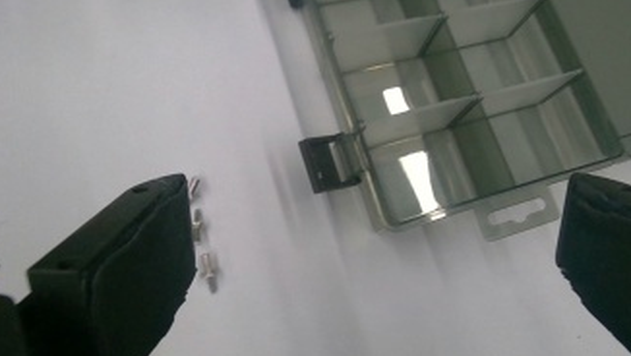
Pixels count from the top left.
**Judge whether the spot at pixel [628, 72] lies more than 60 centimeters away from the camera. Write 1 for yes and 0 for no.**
0

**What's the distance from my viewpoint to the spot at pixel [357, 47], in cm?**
22.0 centimeters

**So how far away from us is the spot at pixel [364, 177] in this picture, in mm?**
194 millimeters

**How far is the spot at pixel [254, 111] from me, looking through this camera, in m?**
0.235 meters

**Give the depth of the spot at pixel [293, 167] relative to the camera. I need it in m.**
0.229 meters

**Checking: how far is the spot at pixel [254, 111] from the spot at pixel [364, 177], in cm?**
7.9 centimeters

